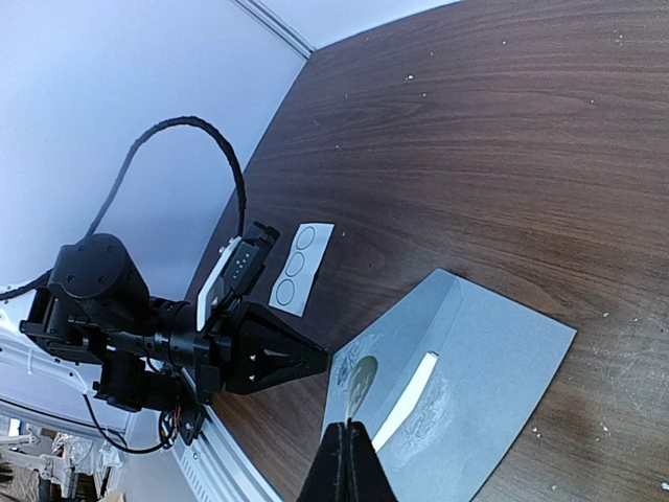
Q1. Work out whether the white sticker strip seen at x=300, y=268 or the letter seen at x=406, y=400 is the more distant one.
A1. Between the white sticker strip seen at x=300, y=268 and the letter seen at x=406, y=400, the more distant from the lens is the white sticker strip.

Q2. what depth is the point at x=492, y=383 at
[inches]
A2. The z-distance from the camera to the point at x=492, y=383 is 8.8 inches.

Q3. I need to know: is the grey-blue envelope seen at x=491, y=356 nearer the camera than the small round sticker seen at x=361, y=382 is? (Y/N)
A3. Y

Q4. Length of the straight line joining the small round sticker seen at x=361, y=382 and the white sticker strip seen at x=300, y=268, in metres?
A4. A string stretched from the small round sticker seen at x=361, y=382 to the white sticker strip seen at x=300, y=268 would measure 0.170 metres.

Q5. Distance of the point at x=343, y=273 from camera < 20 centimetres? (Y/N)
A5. N

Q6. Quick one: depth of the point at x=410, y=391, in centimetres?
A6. In this image, the depth of the point at x=410, y=391 is roughly 26.5 centimetres.

